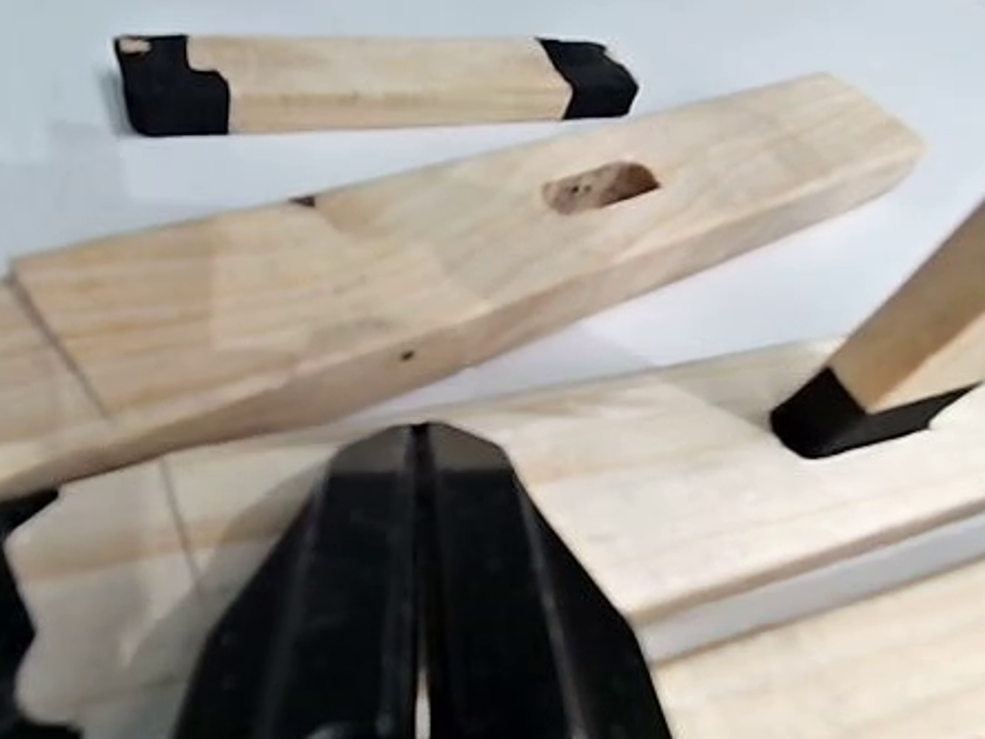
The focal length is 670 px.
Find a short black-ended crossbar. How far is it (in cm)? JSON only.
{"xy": [367, 78], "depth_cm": 16.8}
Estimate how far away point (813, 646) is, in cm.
9.6
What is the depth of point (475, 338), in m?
0.123
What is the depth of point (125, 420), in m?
0.093
